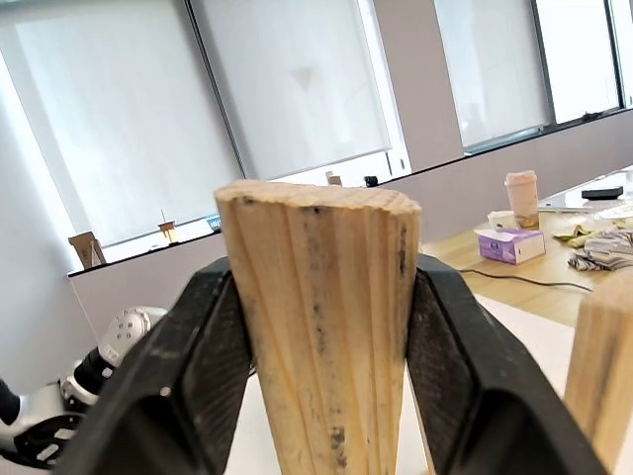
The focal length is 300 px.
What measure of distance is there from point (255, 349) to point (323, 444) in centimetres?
3.5

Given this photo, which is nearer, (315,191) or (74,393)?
(315,191)

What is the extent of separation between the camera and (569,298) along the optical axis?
22.03 inches

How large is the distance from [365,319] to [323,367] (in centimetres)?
1.7

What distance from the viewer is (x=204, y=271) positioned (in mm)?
73

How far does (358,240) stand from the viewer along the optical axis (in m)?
0.064

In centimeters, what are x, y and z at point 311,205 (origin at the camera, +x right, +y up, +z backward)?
(-0.2, 0.9, -6.1)

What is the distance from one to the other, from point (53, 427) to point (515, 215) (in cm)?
114.1

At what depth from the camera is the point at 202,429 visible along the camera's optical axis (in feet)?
0.188

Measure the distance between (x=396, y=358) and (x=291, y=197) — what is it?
0.157 feet

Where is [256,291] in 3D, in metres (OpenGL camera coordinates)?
(-0.015, -0.010, -0.070)

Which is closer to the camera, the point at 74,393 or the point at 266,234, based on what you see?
the point at 266,234

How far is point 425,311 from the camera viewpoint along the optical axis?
67 millimetres

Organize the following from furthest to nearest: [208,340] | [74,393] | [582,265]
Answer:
[582,265] > [74,393] > [208,340]

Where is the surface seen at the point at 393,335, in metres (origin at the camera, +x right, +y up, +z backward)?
(0.017, -0.022, -0.073)

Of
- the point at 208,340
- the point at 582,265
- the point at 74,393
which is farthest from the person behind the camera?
the point at 582,265

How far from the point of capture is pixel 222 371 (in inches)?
2.50

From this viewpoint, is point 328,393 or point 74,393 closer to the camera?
point 328,393

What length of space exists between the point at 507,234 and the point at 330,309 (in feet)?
2.884

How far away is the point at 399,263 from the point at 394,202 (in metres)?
0.014

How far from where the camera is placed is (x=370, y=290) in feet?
0.223

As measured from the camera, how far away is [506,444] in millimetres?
51

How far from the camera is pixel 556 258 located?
0.728 m
